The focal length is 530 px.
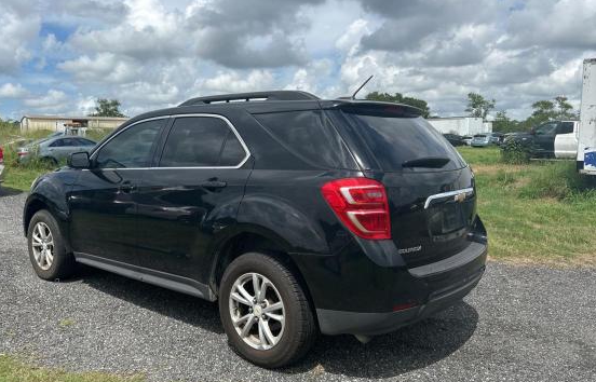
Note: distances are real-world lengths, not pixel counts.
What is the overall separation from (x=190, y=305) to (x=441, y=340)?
2.15m

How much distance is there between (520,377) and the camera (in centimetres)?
340

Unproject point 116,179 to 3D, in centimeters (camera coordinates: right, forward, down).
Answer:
(-156, 452, -10)

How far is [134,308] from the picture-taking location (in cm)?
459

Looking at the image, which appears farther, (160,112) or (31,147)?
(31,147)

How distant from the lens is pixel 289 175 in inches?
133

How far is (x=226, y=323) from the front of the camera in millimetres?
3657

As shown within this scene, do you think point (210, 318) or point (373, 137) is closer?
point (373, 137)

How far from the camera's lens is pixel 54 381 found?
3160 mm

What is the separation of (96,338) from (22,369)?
630 millimetres

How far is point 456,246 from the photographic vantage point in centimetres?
364

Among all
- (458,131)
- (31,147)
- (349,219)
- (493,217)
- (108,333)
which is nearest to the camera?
(349,219)

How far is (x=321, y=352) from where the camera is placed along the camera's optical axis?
3740 mm

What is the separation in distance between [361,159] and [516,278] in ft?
11.1

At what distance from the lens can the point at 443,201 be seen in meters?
3.49

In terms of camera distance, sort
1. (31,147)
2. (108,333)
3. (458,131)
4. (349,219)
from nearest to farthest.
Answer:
(349,219), (108,333), (31,147), (458,131)

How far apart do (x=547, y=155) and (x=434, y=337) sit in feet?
55.6

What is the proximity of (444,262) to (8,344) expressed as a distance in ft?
10.1

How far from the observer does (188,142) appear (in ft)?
13.6

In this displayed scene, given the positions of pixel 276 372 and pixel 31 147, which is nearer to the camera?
pixel 276 372

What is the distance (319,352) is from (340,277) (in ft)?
2.96

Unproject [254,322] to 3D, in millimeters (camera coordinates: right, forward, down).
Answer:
(-291, 3509, 871)

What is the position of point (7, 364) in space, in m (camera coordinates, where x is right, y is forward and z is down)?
(-1.87, 3.37, 1.11)
